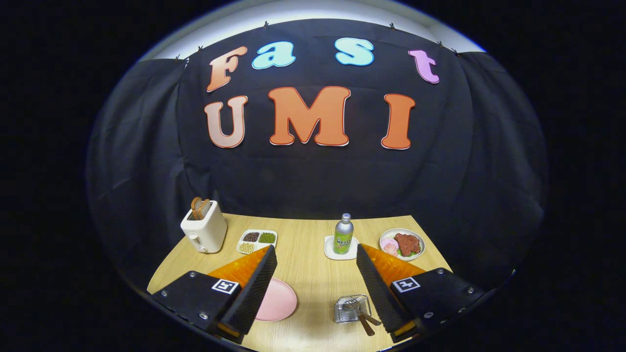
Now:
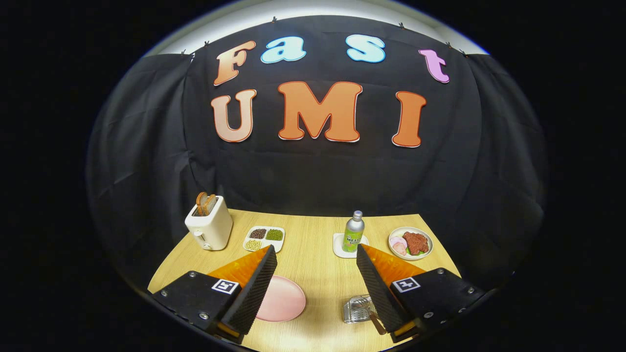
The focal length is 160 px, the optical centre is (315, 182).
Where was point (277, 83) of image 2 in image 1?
[267, 89]
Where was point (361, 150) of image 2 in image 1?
[350, 154]
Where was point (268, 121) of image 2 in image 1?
[259, 127]
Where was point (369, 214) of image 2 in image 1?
[361, 216]
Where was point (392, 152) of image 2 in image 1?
[382, 155]
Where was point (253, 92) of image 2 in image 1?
[244, 98]
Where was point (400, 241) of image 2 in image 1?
[391, 243]
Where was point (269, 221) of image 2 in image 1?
[262, 224]
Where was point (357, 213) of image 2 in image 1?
[345, 216]
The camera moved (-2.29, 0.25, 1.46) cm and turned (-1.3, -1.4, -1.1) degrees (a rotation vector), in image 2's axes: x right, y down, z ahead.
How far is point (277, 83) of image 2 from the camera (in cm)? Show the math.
Same point in image 1: (267, 89)
Lens distortion: too large to triangulate
Depth ≈ 53.2 cm
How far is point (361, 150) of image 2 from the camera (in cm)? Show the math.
Same point in image 1: (350, 154)
Lens distortion: too large to triangulate
Depth ≈ 64.2 cm
